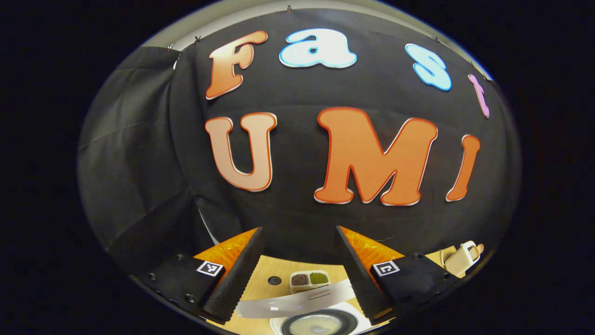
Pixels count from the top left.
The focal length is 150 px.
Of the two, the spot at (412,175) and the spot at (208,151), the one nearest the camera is the spot at (412,175).
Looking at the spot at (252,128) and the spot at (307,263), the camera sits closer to the spot at (252,128).
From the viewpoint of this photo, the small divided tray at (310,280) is 17.3 inches away.
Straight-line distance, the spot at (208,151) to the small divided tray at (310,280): 29.5 inches.
